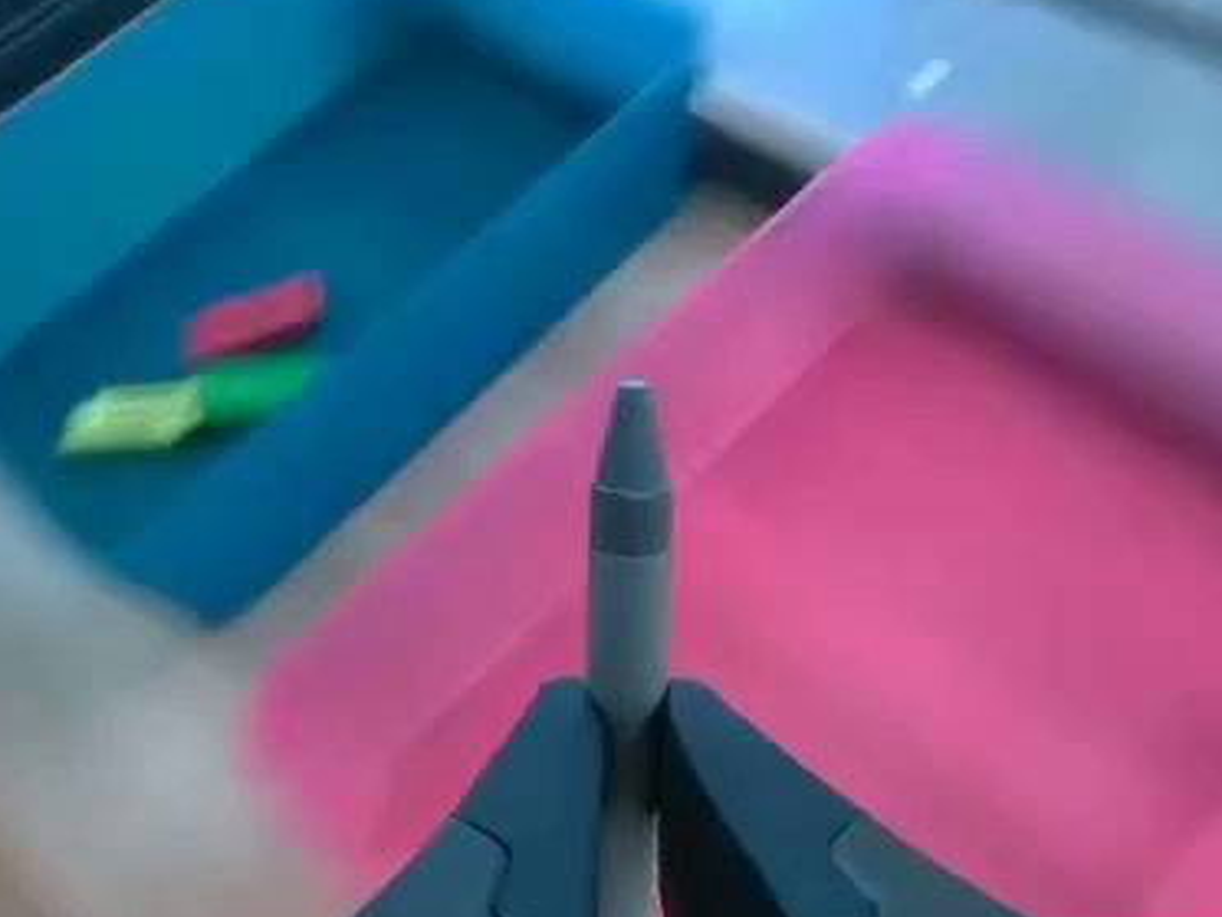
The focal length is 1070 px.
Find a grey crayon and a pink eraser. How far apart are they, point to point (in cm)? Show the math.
Grey crayon: pixel (632, 491), depth ≈ 9.2 cm
Pink eraser: pixel (274, 313), depth ≈ 38.7 cm
Offset in the image plane ≈ 13.1 cm
Depth offset = 38.7 − 9.2 = 29.5 cm
Total distance = √(offset in the image plane² + depth offset²) = √(13.1² + 29.5²) = 32.3 cm
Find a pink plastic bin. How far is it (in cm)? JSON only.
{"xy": [1115, 527], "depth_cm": 30.8}
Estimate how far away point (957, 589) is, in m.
0.307
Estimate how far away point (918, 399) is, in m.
0.341
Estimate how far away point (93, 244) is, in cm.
41.8
